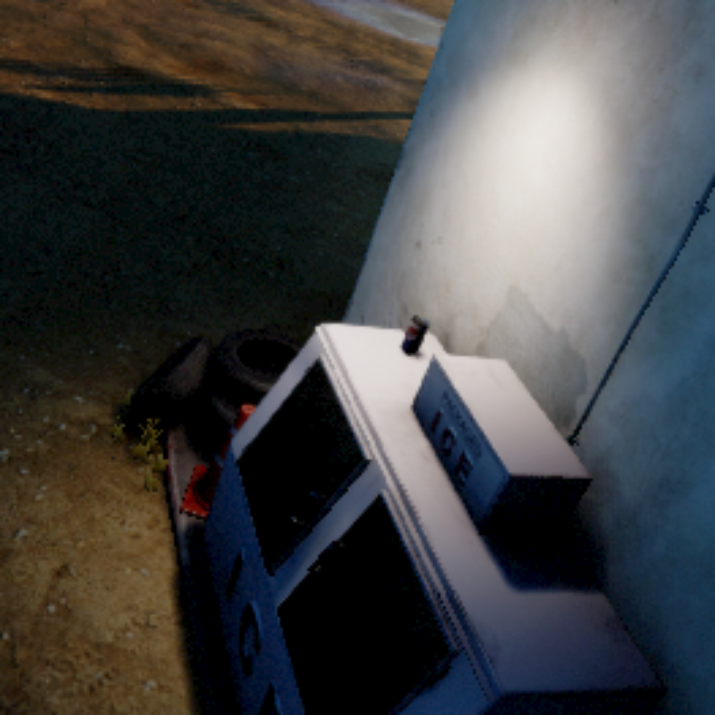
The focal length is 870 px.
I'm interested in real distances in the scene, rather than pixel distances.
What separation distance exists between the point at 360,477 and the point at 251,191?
21.7 ft

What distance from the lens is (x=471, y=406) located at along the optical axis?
3.51 metres

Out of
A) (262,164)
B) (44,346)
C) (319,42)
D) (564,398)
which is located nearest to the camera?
(564,398)

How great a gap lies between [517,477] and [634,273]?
852 millimetres

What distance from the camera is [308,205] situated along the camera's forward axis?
384 inches

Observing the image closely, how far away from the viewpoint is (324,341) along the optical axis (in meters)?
4.21

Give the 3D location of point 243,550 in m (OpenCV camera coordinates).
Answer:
(-0.57, 0.92, 4.24)

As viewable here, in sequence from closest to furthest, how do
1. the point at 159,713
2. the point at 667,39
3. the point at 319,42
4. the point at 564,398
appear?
the point at 667,39 → the point at 564,398 → the point at 159,713 → the point at 319,42

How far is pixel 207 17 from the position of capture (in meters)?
15.7

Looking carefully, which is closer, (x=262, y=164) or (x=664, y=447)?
(x=664, y=447)

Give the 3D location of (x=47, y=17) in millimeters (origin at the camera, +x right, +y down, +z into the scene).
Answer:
(-4996, -5478, 13047)

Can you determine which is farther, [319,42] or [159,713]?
[319,42]

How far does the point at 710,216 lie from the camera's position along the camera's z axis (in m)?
3.01

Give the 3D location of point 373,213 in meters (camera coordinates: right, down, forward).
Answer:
(0.14, -1.70, 10.13)

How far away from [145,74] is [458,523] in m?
10.5

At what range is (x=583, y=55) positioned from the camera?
3641mm

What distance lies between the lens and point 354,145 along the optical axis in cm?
1187

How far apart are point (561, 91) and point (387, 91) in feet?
37.0

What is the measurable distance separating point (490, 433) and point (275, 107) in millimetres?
10012

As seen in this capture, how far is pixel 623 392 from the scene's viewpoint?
333 centimetres

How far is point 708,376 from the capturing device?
2993 mm

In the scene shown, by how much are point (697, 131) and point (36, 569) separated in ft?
12.2

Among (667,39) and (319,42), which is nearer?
(667,39)
